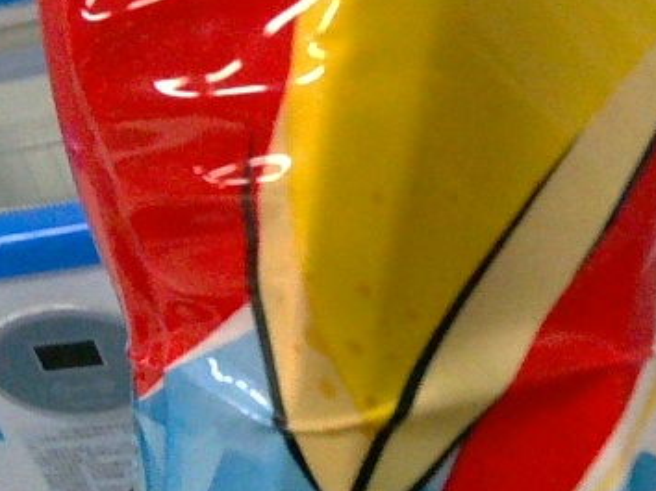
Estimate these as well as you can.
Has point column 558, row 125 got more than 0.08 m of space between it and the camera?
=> No.
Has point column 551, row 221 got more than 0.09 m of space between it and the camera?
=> No.
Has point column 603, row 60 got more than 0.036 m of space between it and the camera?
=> Yes.
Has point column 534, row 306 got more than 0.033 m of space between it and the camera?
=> Yes.
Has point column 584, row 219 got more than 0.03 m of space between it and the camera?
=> Yes.
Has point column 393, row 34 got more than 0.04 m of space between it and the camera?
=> Yes.
